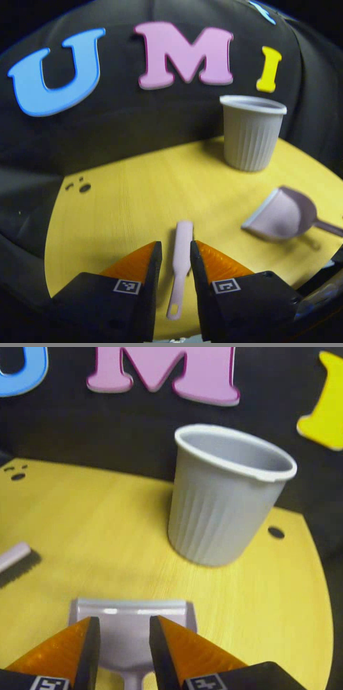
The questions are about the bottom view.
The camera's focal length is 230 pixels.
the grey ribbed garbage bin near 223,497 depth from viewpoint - 365 millimeters.
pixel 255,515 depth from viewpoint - 384 millimeters.
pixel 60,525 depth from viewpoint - 540 millimeters.
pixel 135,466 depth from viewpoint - 704 millimeters.
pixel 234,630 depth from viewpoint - 380 millimeters.
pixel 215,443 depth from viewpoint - 518 millimeters.
